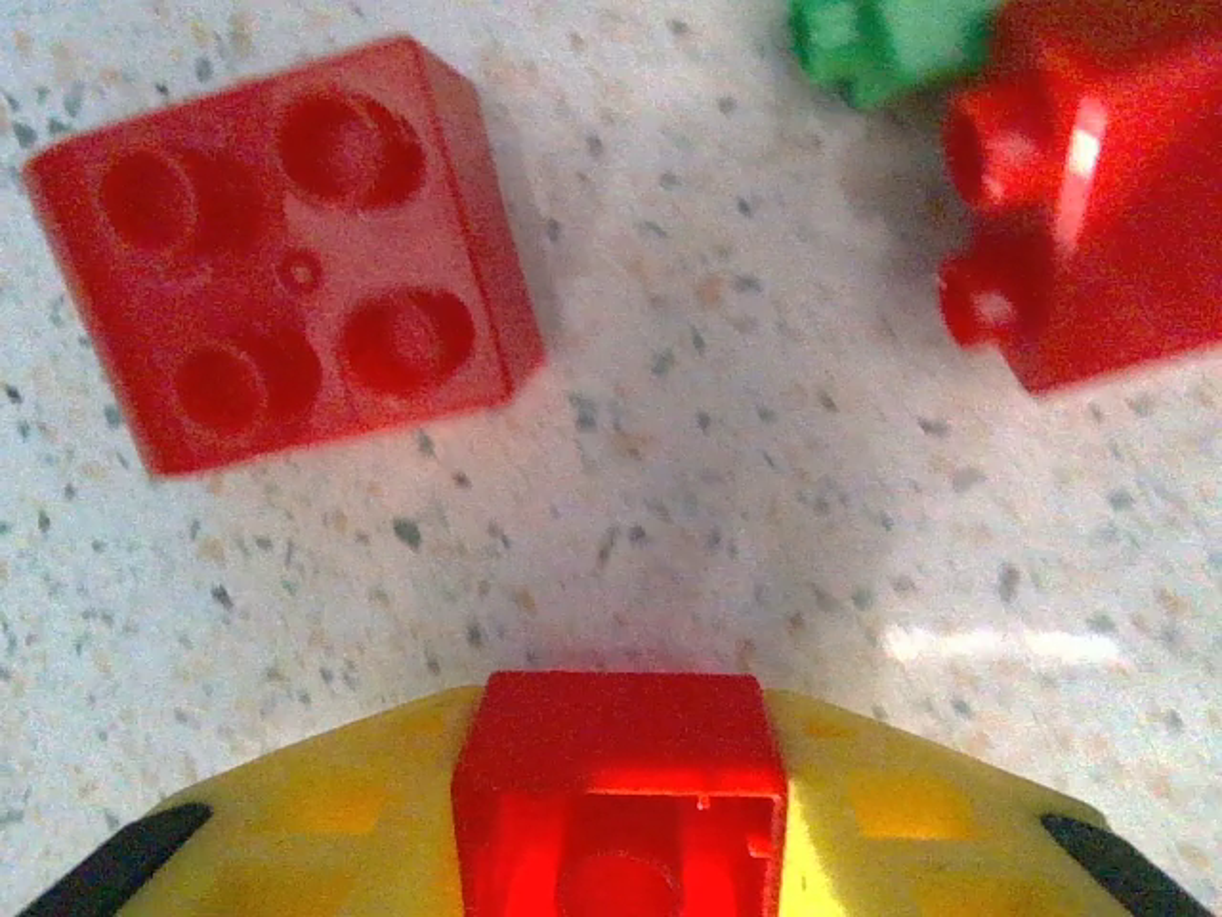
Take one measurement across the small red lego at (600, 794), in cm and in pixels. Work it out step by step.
Real span ≈ 3.0 cm
Edges: (451, 794), (785, 794)
Span in the image = 785 - 451 = 334 px
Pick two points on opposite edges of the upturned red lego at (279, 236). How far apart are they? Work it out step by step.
Real span ≈ 3.0 cm
Edges: (234, 87), (342, 438)
Span in the image = √((342 - 234)² + (438 - 87)²) = 367 px
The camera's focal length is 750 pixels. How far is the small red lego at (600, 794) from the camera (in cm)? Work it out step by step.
Depth = focal length × real span / span in the image = 750 × 3.0 / 334 = 6.7 cm
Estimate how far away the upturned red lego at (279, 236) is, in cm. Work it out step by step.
Depth = focal length × real span / span in the image = 750 × 3.0 / 367 = 6.1 cm
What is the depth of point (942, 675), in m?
0.09
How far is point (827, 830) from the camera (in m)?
0.06
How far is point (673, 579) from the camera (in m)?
0.09
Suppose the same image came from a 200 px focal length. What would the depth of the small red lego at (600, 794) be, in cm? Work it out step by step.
Depth = focal length × real span / span in the image = 200 × 3.0 / 334 = 1.8 cm
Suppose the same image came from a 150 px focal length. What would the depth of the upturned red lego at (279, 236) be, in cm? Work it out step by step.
Depth = focal length × real span / span in the image = 150 × 3.0 / 367 = 1.2 cm
